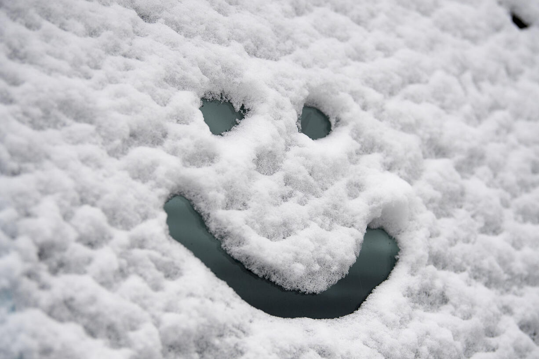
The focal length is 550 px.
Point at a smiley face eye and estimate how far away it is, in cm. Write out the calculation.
Position in the image: (220, 115)
Edges: (199, 108), (238, 121)
Size in pixels = sqrt((238 - 199)**2 + (121 - 108)**2) = 41 px
Physical size ~ 2.4 cm
Depth = focal length * physical size / size in pixels = 550 * 2.4 / 41 = 32.2 cm
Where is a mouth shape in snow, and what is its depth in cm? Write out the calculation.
Position in the image: (272, 292)
Edges: (171, 234), (371, 289)
Size in pixels = sqrt((371 - 171)**2 + (289 - 234)**2) = 207 px
Physical size ~ 11.1 cm
Depth = focal length * physical size / size in pixels = 550 * 11.1 / 207 = 29.5 cm
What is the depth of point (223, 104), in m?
0.318
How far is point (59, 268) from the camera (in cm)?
24.7
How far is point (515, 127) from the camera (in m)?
0.386
